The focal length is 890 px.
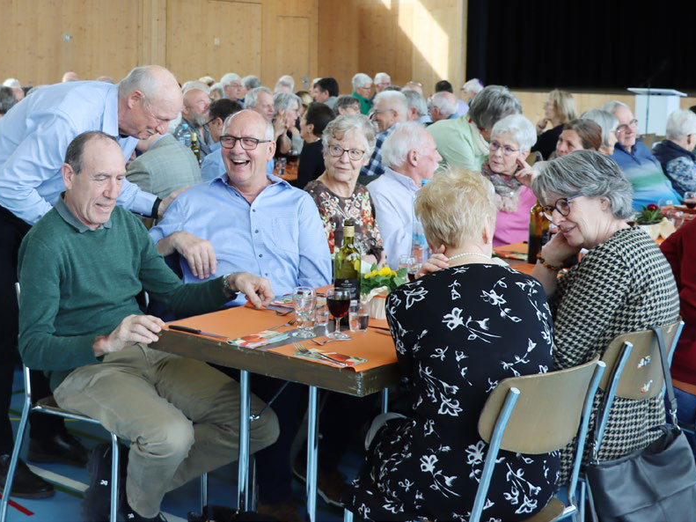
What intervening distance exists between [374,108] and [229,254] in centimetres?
406

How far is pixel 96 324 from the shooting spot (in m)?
2.92

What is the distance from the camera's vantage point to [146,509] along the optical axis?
9.16ft

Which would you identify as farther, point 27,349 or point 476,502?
point 27,349

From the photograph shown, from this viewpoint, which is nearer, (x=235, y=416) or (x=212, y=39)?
(x=235, y=416)

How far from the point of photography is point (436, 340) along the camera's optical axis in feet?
7.12

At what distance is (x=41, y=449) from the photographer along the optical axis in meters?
3.69

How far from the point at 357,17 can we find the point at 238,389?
54.3 feet

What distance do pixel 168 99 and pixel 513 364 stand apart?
181 centimetres

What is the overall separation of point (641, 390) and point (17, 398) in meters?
3.15

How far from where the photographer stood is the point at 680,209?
5.26 metres

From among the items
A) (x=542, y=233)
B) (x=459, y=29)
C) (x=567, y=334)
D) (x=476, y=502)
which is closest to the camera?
(x=476, y=502)

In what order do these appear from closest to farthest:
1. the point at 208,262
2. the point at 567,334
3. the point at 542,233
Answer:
the point at 567,334 → the point at 208,262 → the point at 542,233

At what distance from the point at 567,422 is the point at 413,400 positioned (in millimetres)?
389

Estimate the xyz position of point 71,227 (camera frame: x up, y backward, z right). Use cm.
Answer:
(11, -286, -89)

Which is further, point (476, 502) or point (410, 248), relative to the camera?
point (410, 248)

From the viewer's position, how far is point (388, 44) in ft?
59.4

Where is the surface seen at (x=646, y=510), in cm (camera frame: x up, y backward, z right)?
(-69, -247, 82)

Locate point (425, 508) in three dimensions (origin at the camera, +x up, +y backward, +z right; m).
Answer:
(-0.62, -2.23, 0.19)

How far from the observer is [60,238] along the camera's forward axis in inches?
111

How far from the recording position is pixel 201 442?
9.62ft

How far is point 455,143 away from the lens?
603 cm

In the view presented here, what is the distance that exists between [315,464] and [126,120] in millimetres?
1602
